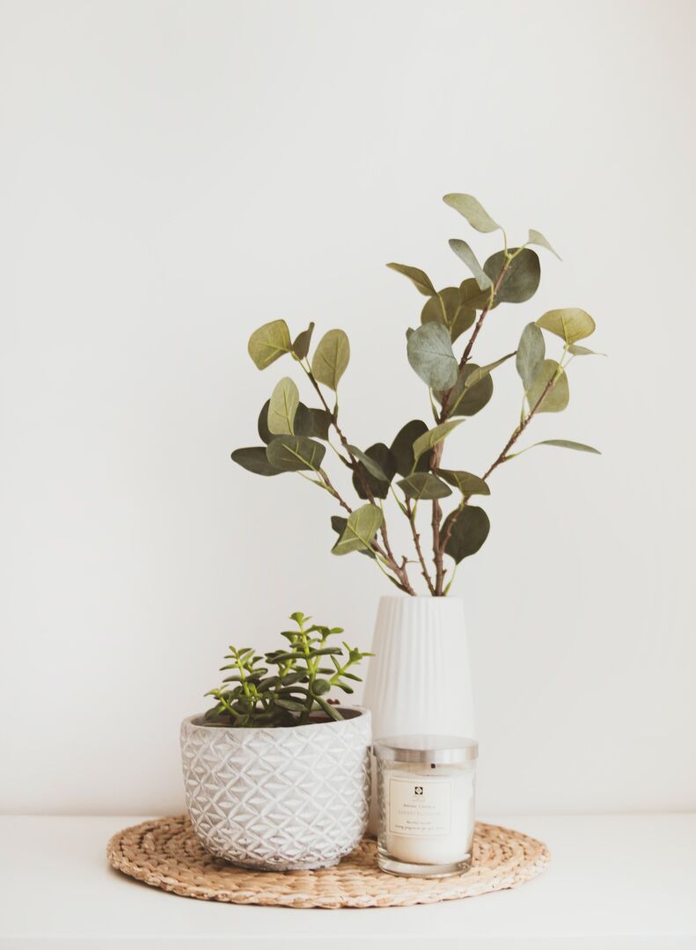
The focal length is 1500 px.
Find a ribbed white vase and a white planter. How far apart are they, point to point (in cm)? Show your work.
Ribbed white vase: pixel (419, 672), depth ≈ 126.6 cm
White planter: pixel (280, 791), depth ≈ 115.2 cm
Difference across the image ≈ 13.6 cm
Depth difference = 126.6 − 115.2 = 11.4 cm
Distance = √(difference across the image² + depth difference²) = √(13.6² + 11.4²) = 17.7 cm
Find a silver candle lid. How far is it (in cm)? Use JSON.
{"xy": [426, 749], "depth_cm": 116.5}
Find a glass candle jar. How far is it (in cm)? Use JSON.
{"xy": [425, 804], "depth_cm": 115.6}
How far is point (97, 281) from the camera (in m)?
1.45
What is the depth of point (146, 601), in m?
1.43
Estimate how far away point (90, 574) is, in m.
1.43
